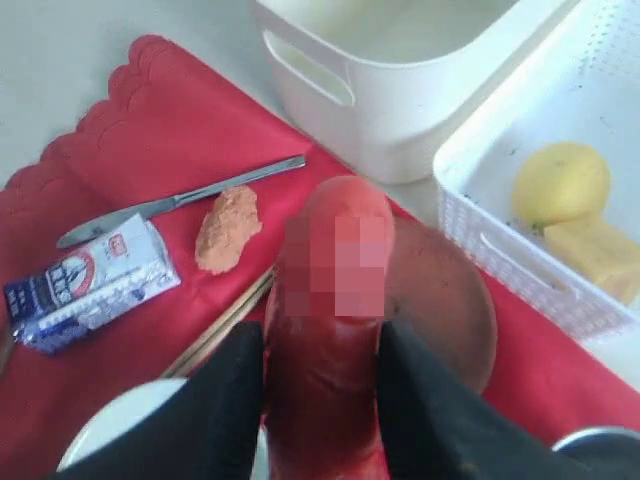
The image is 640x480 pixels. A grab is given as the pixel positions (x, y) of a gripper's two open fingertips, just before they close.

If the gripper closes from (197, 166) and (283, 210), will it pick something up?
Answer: No

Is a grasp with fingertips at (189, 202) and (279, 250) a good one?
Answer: Yes

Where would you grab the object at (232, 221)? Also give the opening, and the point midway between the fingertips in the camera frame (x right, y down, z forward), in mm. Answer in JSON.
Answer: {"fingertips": [[199, 215], [262, 247]], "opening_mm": 60, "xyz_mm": [-67, 9, 376]}

